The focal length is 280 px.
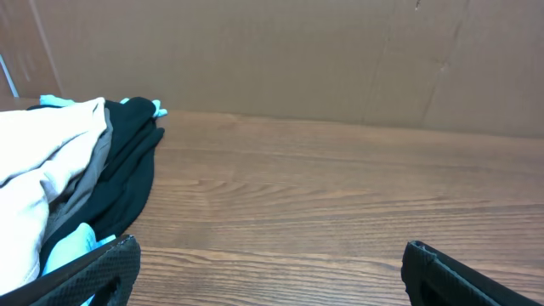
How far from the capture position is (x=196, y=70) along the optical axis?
571 millimetres

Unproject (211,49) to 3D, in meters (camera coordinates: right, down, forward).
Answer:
(-0.126, -0.209, 0.551)

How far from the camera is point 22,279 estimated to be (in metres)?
0.187

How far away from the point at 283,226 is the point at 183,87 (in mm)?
400

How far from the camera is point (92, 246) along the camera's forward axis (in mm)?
242

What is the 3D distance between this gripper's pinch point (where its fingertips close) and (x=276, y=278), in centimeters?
19.8

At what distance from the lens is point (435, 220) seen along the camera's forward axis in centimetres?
36.7

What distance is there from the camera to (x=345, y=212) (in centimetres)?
36.6

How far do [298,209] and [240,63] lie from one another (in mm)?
344

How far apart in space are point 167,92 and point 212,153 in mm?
224

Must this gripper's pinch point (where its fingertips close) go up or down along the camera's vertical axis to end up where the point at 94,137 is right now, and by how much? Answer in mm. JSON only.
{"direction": "up", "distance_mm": 57}

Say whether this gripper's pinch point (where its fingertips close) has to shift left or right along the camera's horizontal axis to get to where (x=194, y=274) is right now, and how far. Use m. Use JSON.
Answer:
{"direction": "left", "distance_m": 0.076}

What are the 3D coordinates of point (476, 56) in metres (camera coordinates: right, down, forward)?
(0.427, -0.205, 0.575)

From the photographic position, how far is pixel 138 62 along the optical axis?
559mm

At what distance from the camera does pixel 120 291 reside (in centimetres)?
8.4

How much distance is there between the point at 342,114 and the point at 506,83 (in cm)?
36.8

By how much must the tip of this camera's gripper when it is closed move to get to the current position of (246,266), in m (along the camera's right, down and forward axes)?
(-0.027, 0.081, 0.185)

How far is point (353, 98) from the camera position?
0.614 metres

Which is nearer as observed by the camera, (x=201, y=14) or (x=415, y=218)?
(x=415, y=218)

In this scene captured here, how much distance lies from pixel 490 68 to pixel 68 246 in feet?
2.567

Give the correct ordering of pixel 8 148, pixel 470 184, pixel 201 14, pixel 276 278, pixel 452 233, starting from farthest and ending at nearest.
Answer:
pixel 201 14, pixel 470 184, pixel 452 233, pixel 8 148, pixel 276 278

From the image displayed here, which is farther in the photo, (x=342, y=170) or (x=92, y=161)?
(x=342, y=170)

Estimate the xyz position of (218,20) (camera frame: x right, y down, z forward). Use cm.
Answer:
(-10.7, -25.4, 52.4)

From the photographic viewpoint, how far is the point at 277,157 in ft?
1.555

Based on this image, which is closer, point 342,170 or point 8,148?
point 8,148

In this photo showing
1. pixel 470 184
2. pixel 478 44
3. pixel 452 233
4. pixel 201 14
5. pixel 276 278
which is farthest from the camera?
pixel 478 44

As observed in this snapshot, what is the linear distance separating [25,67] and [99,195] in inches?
17.97
